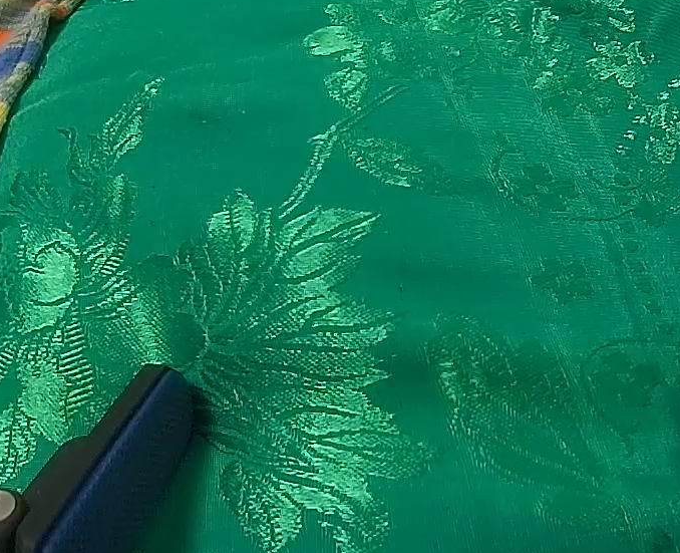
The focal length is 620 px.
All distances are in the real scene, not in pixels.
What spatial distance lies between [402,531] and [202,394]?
46 millimetres

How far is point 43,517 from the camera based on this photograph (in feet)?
0.245

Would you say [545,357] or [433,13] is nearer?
[545,357]

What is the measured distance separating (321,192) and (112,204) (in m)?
0.054

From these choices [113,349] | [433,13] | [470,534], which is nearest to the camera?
[470,534]

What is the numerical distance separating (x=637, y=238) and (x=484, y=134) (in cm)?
4.4

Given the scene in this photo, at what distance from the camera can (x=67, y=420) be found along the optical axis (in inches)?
4.74

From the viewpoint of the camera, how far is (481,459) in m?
0.105

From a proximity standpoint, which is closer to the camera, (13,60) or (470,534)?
(470,534)

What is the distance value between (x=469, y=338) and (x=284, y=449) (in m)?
0.041

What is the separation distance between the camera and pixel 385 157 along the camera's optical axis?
0.142 m

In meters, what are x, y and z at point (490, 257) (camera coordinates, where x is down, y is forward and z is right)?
(-0.004, 0.125, 0.031)

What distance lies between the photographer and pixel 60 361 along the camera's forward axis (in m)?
0.128

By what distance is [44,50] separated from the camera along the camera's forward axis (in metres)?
0.191

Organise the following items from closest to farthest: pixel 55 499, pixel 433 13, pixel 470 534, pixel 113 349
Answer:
pixel 55 499 < pixel 470 534 < pixel 113 349 < pixel 433 13

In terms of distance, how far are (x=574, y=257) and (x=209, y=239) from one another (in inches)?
3.13

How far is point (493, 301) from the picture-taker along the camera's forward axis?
120mm

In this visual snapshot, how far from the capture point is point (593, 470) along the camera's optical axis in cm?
10.0

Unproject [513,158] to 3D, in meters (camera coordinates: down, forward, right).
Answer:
(-0.027, 0.137, 0.040)

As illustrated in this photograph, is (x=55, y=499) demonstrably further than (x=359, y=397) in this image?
No

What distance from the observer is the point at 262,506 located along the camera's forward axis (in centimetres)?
10.7

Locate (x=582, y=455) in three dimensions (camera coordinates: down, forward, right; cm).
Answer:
(3.3, 10.1, 4.2)

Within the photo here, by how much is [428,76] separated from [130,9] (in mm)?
116
